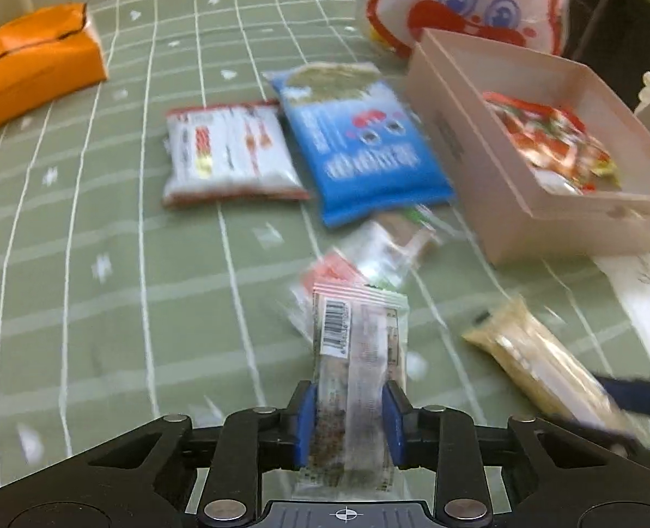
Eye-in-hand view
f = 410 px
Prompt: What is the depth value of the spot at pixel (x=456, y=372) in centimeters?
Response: 19 cm

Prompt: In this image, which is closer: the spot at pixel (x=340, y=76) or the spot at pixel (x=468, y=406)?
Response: The spot at pixel (x=468, y=406)

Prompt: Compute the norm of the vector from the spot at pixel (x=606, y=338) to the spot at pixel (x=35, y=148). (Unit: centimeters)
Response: 45 cm

